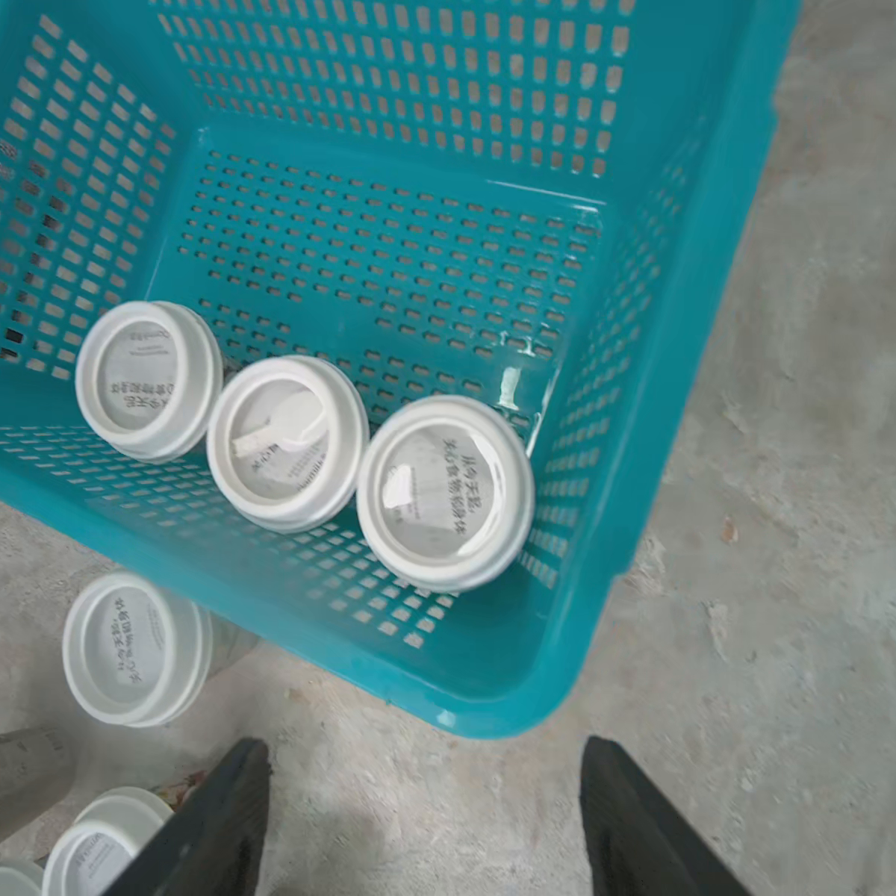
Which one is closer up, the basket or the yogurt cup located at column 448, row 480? The yogurt cup
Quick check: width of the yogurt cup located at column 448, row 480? 6.9 cm
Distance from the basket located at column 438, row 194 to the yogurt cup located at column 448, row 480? 18.0 cm
